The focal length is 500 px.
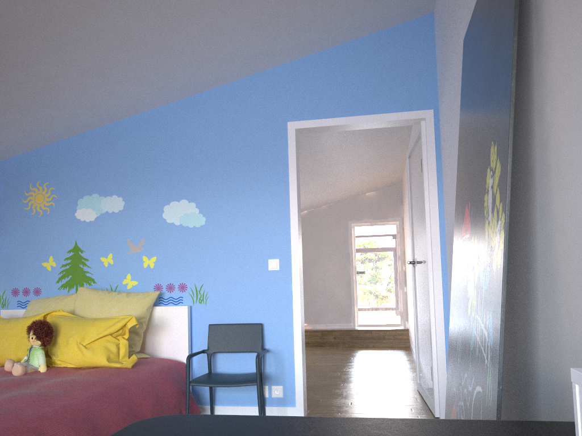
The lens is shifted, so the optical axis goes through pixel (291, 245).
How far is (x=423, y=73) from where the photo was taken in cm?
354

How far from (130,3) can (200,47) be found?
2.12 feet

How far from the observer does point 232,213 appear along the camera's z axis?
3.72 meters

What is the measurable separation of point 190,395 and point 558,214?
9.18ft

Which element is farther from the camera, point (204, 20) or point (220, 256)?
point (220, 256)

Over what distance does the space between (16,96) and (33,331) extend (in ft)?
4.93

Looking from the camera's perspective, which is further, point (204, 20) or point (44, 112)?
point (44, 112)

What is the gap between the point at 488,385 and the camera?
1.33 metres

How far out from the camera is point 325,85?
3658 mm

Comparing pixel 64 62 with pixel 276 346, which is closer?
pixel 64 62

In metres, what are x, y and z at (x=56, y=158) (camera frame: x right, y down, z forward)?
(-1.87, -0.70, 4.02)

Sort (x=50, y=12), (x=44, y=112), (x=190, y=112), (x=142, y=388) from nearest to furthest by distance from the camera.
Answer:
1. (x=50, y=12)
2. (x=142, y=388)
3. (x=44, y=112)
4. (x=190, y=112)

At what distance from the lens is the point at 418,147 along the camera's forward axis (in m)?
3.84

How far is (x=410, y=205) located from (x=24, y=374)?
319 cm

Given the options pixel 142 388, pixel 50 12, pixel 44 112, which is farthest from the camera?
pixel 44 112

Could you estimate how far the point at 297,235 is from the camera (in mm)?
3614

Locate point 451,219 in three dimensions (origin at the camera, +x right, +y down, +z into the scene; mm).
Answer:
(989, -158, 3100)

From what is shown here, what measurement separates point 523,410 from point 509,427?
107 centimetres

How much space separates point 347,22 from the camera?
11.1ft

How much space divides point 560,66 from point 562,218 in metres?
0.35

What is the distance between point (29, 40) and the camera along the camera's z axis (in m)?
2.71

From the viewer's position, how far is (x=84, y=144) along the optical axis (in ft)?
13.1

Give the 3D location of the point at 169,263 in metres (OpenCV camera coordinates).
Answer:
(-0.91, 0.13, 3.79)
